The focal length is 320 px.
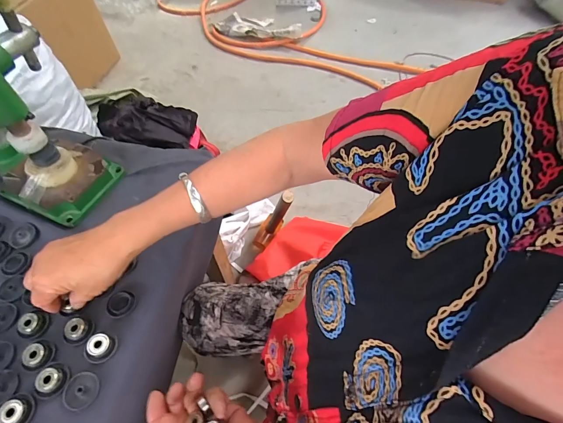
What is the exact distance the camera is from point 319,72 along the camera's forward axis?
1503 millimetres

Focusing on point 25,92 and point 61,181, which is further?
point 25,92

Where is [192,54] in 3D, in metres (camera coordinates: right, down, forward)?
(-0.435, -0.771, 1.568)

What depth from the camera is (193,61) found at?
155.9cm

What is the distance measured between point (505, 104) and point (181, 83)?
1432 millimetres

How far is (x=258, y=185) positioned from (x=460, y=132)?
0.215 m

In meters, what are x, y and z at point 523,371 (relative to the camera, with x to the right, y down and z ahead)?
(0.120, 0.079, 0.158)

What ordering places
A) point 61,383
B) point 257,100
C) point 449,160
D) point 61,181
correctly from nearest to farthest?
point 449,160 → point 61,383 → point 61,181 → point 257,100

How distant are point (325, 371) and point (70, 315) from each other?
0.973ft

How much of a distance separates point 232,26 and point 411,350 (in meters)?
1.873

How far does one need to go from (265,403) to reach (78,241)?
24.01 inches

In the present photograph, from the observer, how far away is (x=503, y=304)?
0.526ft

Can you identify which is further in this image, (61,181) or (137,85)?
(137,85)

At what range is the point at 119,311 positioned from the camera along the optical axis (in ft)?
1.213

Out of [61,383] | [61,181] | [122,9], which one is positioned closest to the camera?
[61,383]

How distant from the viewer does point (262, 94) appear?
1400 mm

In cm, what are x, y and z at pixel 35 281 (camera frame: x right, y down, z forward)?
(-23.7, 6.7, 30.7)

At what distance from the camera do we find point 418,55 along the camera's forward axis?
1.623m

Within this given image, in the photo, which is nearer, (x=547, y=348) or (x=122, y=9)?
(x=547, y=348)

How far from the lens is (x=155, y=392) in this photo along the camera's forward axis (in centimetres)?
31.6

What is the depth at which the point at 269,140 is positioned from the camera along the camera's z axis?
36.9cm

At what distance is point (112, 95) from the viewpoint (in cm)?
119.7

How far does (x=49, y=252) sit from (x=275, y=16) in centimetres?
196.7
